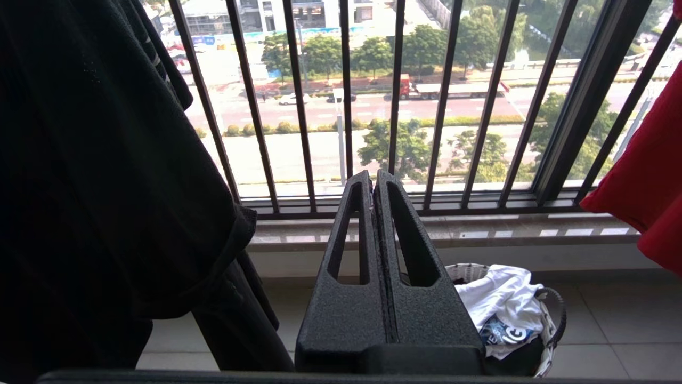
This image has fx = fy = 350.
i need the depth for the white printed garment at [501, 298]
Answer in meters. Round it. That's 0.92 m.
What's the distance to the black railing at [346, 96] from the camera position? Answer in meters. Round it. I'd say 0.97 m.
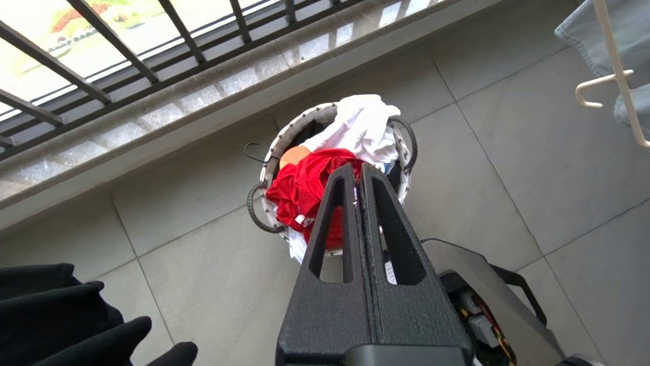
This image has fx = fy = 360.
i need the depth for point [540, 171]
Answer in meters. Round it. That's 1.27 m.
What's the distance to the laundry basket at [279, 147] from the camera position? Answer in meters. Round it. I'd say 0.95 m.
